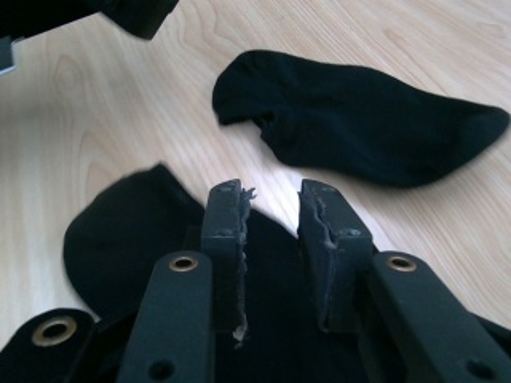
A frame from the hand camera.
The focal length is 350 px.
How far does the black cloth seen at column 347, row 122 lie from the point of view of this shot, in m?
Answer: I'd say 0.197 m.
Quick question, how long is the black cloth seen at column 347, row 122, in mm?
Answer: About 158 mm, I think.
